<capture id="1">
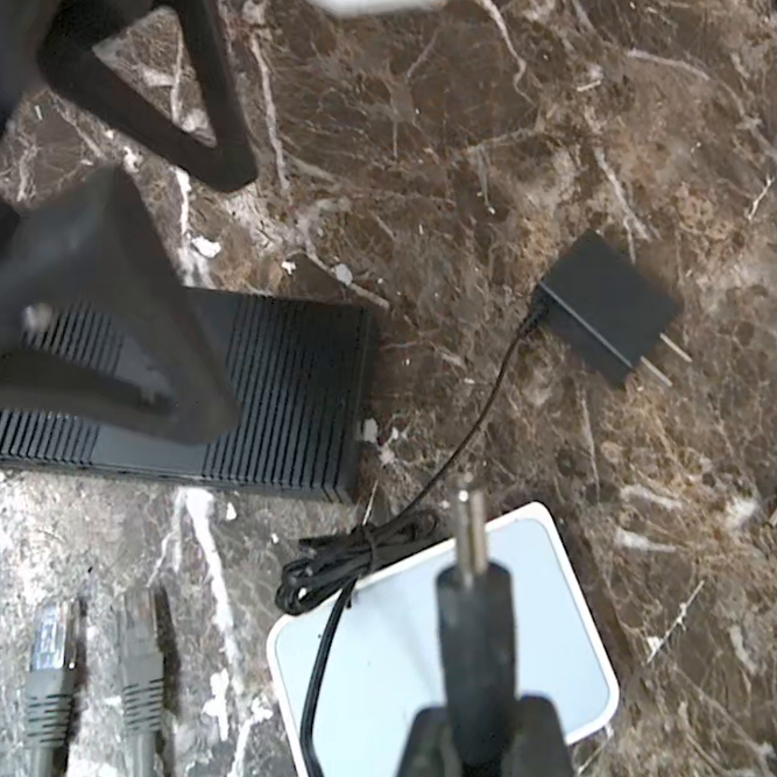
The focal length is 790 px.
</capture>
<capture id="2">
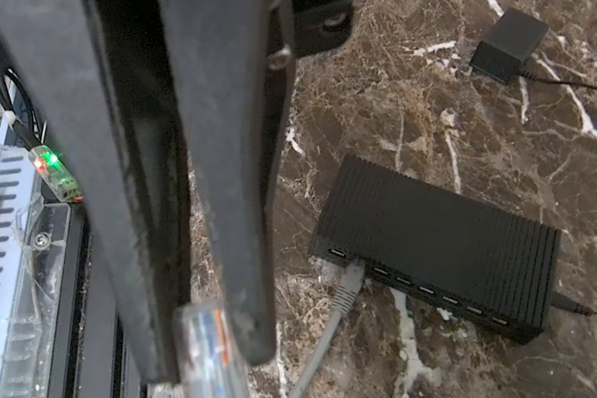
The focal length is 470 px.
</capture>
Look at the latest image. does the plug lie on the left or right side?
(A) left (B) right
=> (B) right
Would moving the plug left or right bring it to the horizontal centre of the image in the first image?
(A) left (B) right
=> (A) left
